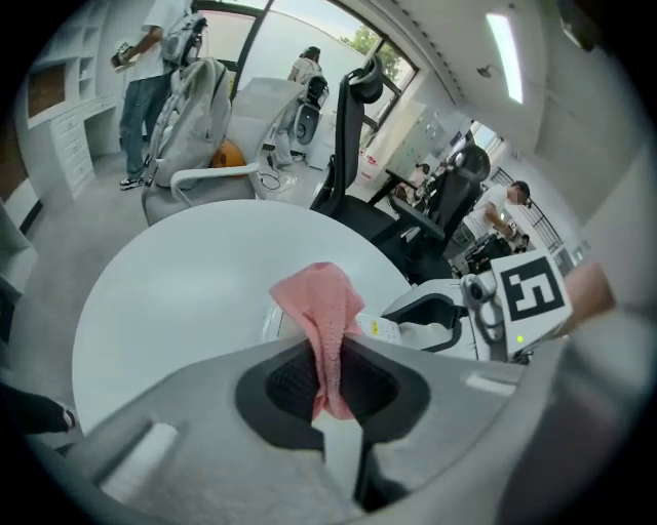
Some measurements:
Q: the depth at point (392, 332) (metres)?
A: 0.158 m or so.
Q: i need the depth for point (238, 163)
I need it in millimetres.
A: About 486 mm from the camera.
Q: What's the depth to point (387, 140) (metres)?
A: 2.563 m.
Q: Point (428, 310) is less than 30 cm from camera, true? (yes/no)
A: Yes
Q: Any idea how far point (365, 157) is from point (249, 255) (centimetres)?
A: That's roughly 335.0 cm.
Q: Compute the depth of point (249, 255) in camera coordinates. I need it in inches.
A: The camera is 7.4 in from point (249, 255).
